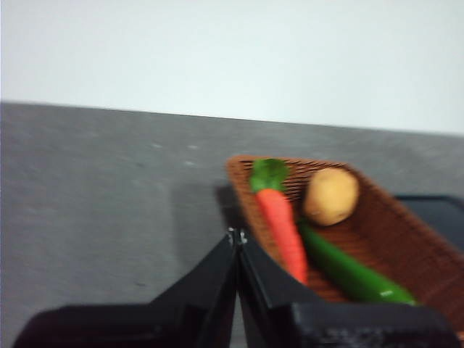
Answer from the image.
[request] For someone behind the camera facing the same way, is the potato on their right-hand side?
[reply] yes
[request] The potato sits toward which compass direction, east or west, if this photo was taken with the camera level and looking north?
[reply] east
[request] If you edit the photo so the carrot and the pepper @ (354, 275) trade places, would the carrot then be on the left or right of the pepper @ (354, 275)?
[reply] right
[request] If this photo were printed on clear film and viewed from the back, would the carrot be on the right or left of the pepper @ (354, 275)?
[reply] right
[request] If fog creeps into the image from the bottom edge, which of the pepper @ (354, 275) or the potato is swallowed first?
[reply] the pepper
